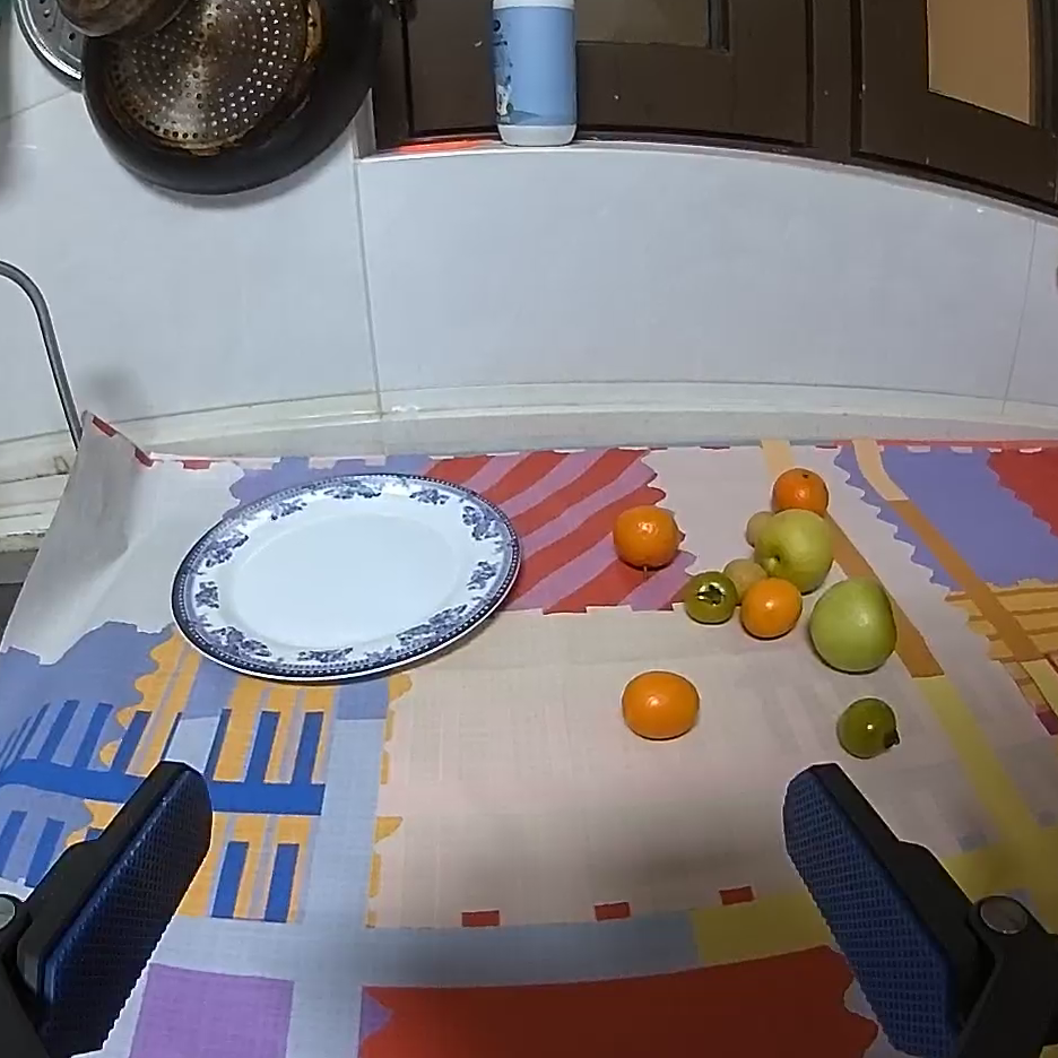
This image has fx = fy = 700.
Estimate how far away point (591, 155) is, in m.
0.424
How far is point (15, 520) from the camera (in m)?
0.530
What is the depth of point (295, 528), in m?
0.468
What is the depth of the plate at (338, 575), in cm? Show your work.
Actual size ≈ 21.3 cm
Opposite edges: (179, 626), (511, 529)
Size in pixels = √((511 - 179)² + (626 - 529)²) = 346 px
Depth = focal length × actual size / size in pixels = 700 × 21.3 / 346 = 43.1 cm
